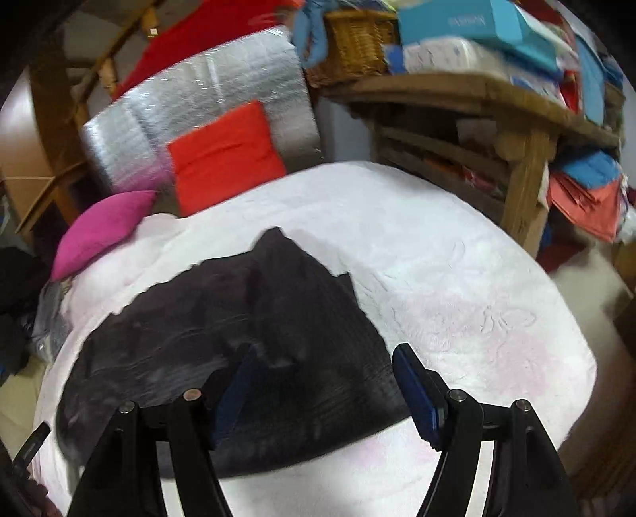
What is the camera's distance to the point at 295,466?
0.574ft

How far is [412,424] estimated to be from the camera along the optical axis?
0.185m

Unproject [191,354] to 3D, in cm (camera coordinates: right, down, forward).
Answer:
(-13.1, 7.5, 21.2)

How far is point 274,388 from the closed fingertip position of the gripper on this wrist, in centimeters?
8.8

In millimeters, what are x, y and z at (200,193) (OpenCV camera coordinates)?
(-427, -301, 739)

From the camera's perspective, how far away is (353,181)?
1.927ft

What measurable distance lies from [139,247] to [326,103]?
90.7cm

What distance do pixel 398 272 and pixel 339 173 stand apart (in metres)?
0.440

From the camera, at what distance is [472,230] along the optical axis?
1.173 ft

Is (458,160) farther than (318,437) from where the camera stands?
Yes

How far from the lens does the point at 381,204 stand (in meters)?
0.469

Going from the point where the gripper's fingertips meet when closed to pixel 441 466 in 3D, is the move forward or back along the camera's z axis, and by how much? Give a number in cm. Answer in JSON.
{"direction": "back", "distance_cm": 8.4}

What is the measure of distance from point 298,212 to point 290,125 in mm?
620

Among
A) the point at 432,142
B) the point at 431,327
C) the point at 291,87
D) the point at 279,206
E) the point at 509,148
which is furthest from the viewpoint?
the point at 291,87

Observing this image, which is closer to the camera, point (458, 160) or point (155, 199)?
point (458, 160)

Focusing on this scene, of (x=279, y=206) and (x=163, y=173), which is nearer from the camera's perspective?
(x=279, y=206)

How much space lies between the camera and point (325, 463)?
17.5 cm

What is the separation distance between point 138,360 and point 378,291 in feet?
1.043

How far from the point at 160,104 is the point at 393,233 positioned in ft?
3.423

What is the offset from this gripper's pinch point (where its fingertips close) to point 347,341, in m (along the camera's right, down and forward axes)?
(0.021, 0.018, 0.081)

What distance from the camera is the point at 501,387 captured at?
0.586ft

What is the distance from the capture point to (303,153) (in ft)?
3.174

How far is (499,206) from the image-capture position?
1.683ft

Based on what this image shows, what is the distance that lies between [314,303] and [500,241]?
33.5cm

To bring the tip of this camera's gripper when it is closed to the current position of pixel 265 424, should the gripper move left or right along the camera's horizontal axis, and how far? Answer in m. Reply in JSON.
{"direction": "left", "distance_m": 0.046}

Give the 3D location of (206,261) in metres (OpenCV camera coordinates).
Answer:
(-0.215, -0.033, 0.416)

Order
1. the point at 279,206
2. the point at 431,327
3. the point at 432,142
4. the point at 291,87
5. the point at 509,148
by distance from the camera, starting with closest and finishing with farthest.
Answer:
1. the point at 431,327
2. the point at 509,148
3. the point at 279,206
4. the point at 432,142
5. the point at 291,87
